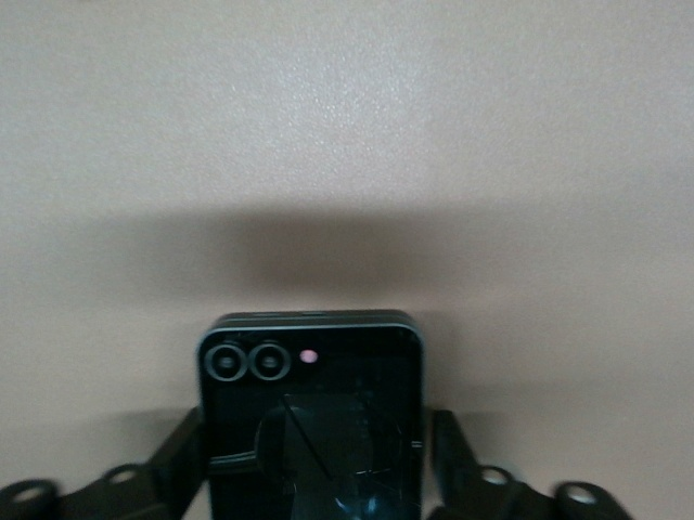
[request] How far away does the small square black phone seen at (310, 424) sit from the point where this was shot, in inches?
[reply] The small square black phone seen at (310, 424) has a depth from the camera of 5.2 inches.
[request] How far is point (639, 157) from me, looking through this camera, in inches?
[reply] From where the picture was taken, point (639, 157) is about 5.2 inches away.
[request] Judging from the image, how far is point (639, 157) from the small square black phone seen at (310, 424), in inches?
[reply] The straight-line distance between point (639, 157) and the small square black phone seen at (310, 424) is 5.3 inches.
